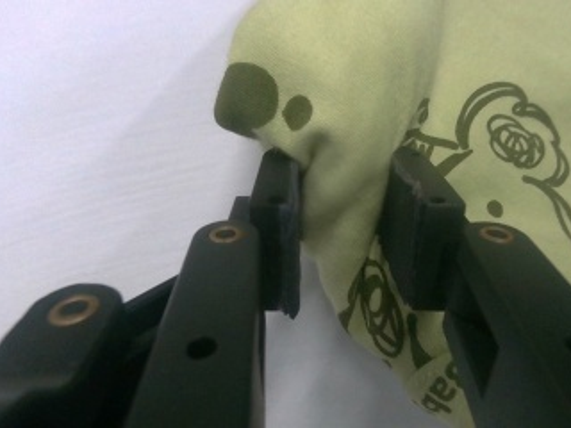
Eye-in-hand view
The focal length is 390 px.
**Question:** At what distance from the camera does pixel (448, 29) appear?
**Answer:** 10.6 centimeters

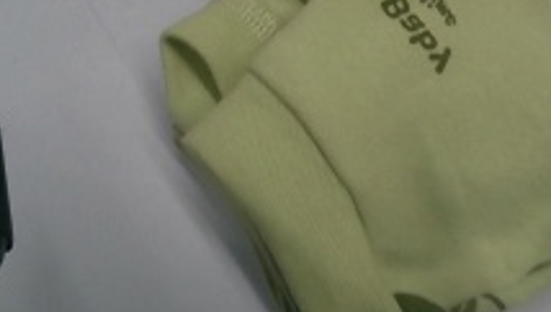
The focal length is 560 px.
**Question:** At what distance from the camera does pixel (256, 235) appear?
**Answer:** 13.0 centimeters

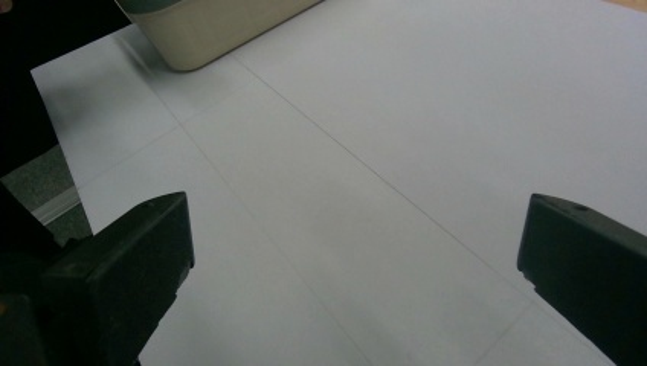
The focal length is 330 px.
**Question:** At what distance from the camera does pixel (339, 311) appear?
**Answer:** 20.2 centimeters

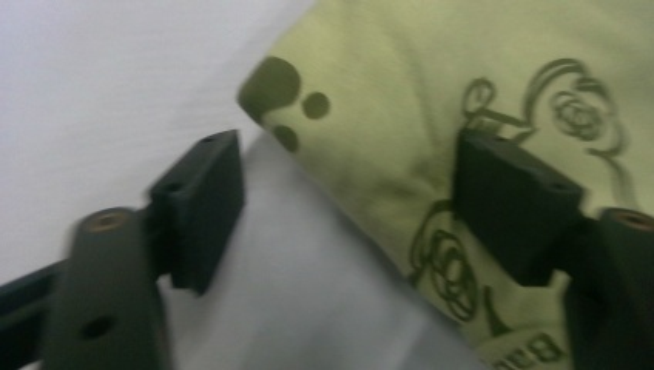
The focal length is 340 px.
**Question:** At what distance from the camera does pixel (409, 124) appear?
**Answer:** 8.6 centimeters

